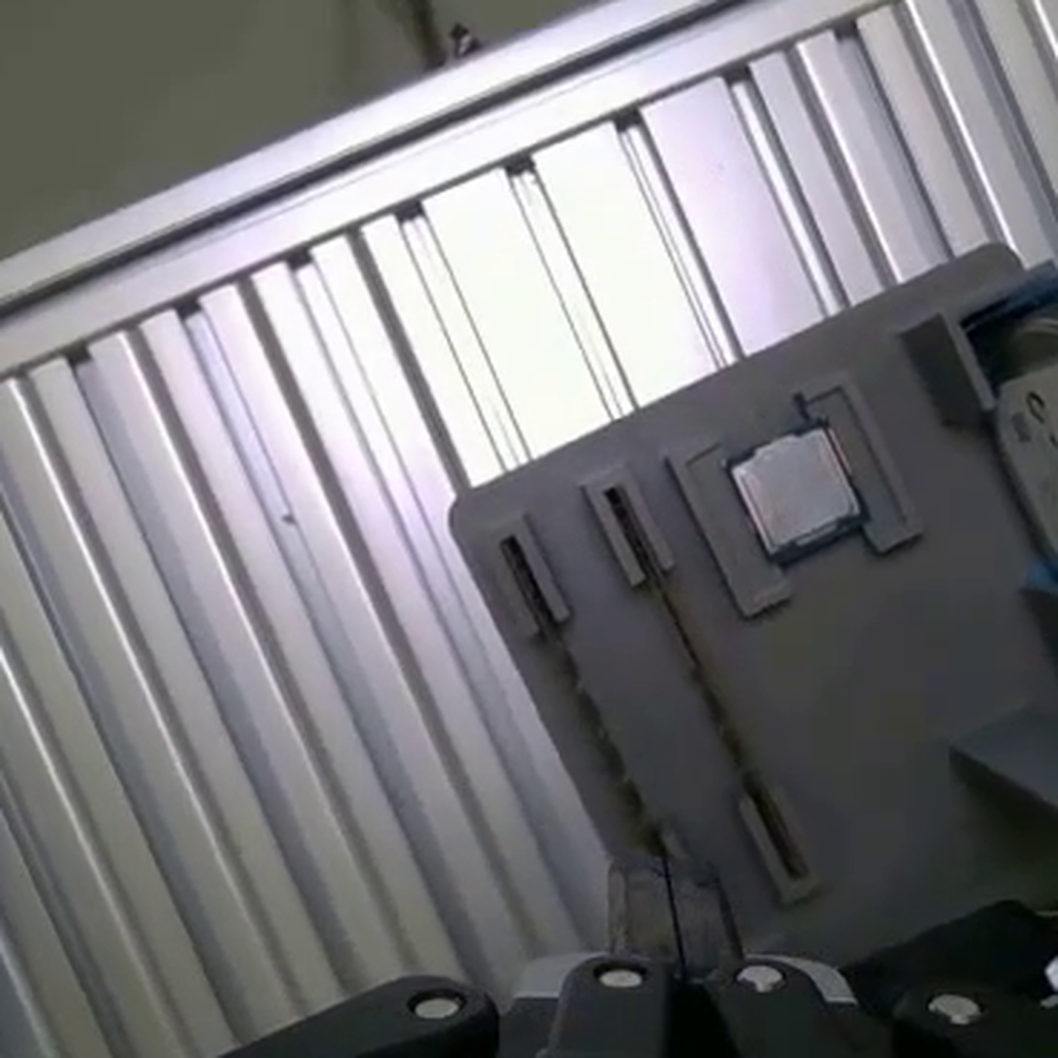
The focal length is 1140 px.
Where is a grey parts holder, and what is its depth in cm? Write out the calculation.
Location: (749, 589)
Edge pixels: (574, 773), (1032, 555)
Size in pixels = √((1032 − 574)² + (773 − 555)²) = 507 px
Physical size ≈ 16.6 cm
Distance = focal length × physical size ÷ size in pixels = 1140 × 16.6 ÷ 507 = 37.3 cm
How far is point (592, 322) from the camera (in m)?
0.373
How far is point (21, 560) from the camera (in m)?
0.372
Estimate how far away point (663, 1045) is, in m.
0.096
